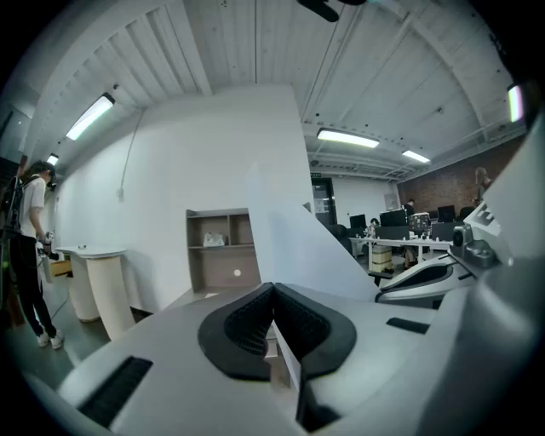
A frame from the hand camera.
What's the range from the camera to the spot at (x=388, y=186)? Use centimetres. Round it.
386 cm
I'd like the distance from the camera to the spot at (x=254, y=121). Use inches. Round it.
41 in
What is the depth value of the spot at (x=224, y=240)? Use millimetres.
853 mm
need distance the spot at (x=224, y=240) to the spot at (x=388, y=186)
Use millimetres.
5869 mm
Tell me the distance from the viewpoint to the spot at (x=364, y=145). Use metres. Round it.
1.78 m
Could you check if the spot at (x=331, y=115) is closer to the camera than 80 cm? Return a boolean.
false
